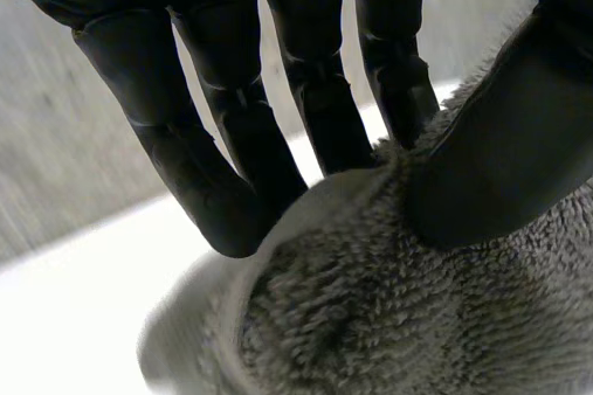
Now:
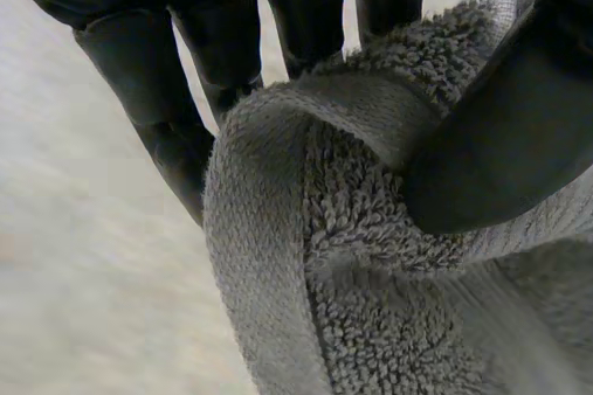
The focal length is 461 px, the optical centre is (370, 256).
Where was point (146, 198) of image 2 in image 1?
out of view
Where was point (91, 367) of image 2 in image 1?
out of view
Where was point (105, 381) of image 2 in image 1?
out of view
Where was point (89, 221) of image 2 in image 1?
out of view
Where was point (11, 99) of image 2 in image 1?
out of view
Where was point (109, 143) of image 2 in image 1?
out of view
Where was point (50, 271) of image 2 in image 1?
out of view
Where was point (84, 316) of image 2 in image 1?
out of view
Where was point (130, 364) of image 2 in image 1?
out of view
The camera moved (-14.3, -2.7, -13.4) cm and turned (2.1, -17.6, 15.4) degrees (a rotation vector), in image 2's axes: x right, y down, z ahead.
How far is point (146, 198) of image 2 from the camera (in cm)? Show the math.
In image 1: out of view, so can't triangulate
Depth ≈ 64.7 cm
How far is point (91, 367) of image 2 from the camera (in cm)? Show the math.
In image 1: out of view, so can't triangulate
Depth ≈ 60.7 cm
